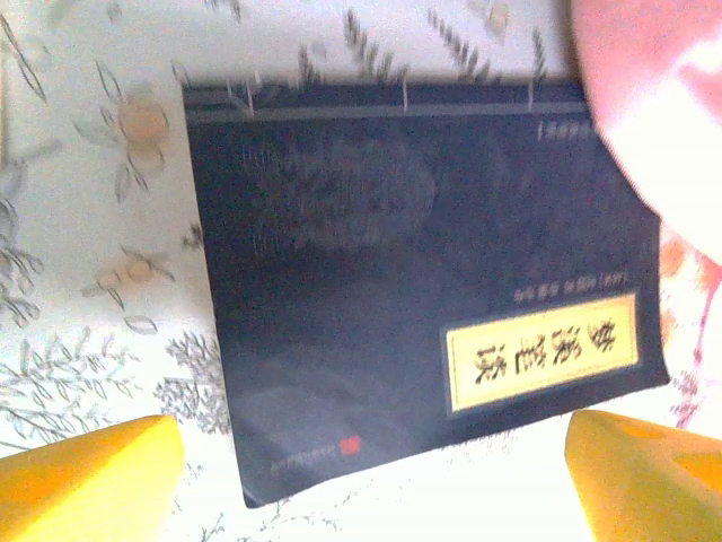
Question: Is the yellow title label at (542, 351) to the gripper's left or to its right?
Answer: right

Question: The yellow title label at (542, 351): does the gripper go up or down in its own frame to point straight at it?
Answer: down

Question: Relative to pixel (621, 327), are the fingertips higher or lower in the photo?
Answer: lower

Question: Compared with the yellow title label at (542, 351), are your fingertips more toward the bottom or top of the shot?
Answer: bottom

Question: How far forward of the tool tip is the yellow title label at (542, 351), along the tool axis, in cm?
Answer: roughly 7.3 centimeters

